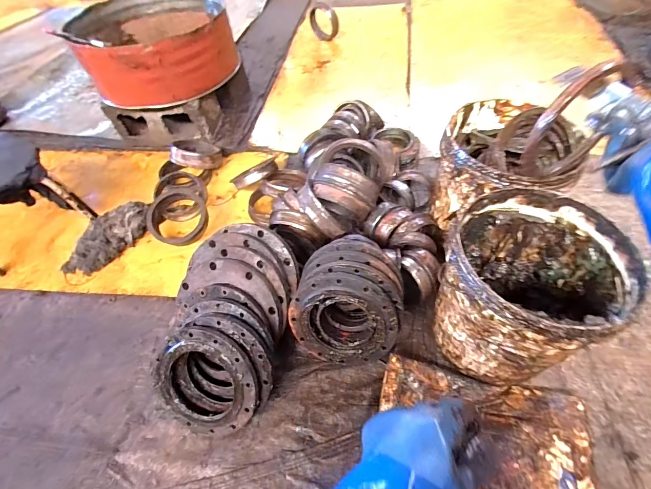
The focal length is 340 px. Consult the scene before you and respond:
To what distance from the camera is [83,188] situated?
1.230 m

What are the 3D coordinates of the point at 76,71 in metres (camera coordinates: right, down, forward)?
(-1.141, -0.790, 1.597)

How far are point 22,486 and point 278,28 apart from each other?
1.935 meters

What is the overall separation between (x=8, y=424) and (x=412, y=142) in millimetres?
1340

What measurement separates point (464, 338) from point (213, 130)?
3.536 feet

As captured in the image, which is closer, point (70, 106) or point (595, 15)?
point (70, 106)

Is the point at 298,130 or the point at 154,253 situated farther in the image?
the point at 298,130

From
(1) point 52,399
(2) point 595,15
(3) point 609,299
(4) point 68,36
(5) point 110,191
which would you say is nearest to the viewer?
(3) point 609,299

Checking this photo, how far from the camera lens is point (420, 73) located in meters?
1.458

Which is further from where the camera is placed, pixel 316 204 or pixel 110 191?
pixel 110 191

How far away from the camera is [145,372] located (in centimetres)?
83.0

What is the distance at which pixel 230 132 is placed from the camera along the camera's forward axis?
127.8 cm

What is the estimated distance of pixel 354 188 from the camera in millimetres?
818

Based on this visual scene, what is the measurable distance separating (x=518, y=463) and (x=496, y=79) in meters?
1.371

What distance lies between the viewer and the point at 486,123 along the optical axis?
2.800 ft

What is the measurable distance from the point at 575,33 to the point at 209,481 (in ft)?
6.941

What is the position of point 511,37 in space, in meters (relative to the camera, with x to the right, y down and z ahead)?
(0.845, -0.934, 1.546)

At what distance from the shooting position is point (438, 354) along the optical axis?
77.9cm

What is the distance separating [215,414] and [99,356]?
41.2 centimetres

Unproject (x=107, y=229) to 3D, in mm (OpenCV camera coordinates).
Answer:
(-641, -44, 1008)

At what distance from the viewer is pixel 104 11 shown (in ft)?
3.826

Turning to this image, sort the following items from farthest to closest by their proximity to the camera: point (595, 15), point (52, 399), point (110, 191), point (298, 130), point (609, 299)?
point (595, 15) > point (298, 130) > point (110, 191) > point (52, 399) > point (609, 299)

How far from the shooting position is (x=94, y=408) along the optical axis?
794 mm
